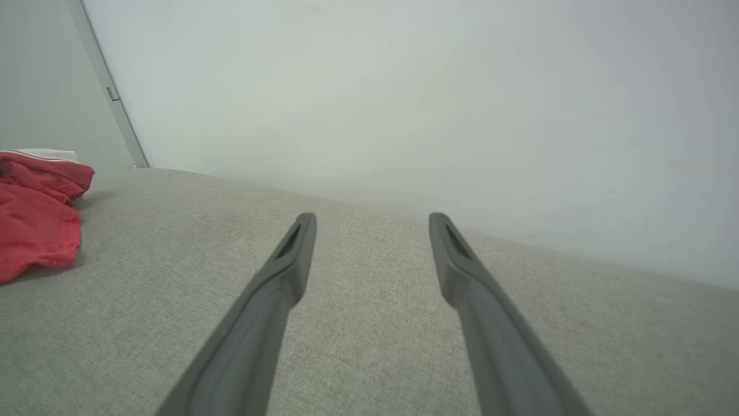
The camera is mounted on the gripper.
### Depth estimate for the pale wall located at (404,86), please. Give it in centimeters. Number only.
45.2

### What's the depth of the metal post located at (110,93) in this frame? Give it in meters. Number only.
0.734

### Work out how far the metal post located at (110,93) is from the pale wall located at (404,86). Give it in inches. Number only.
32.1

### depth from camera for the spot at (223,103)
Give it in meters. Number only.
0.616

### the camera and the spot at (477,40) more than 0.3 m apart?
yes

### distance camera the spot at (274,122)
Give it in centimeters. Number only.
58.4

